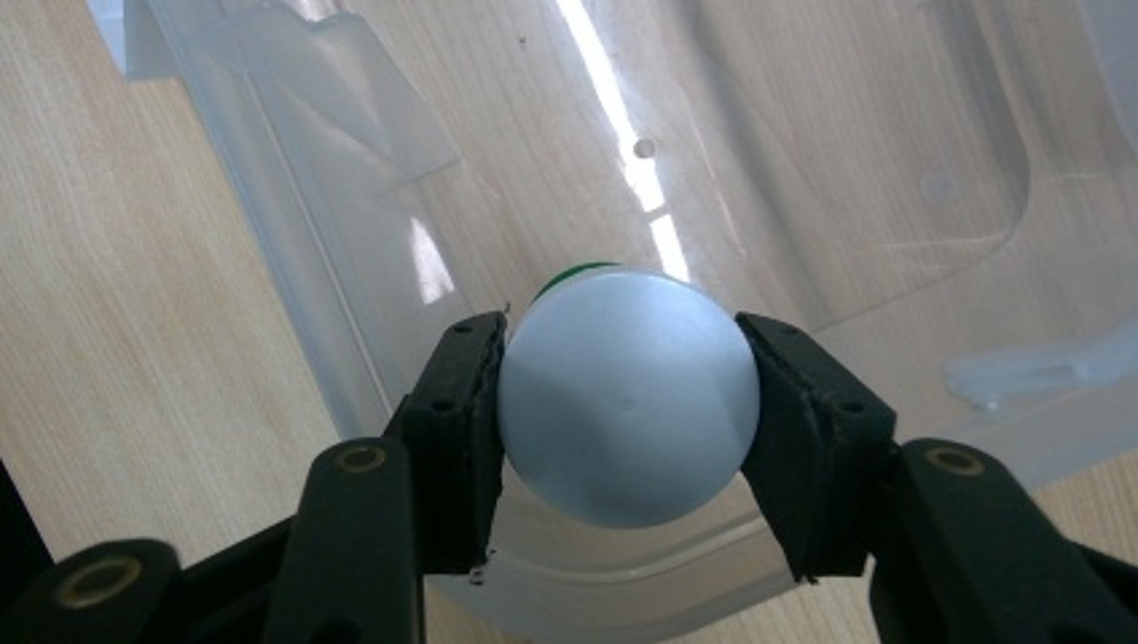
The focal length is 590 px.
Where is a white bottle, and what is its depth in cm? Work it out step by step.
Pixel: (626, 403)
Edge pixels: (500, 397), (758, 397)
Span in the image = 758 - 500 = 258 px
Physical span ≈ 3.7 cm
Distance = focal length × physical span / span in the image = 590 × 3.7 / 258 = 8.5 cm
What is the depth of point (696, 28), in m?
0.174
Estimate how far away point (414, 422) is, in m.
0.070
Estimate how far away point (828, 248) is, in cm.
17.9
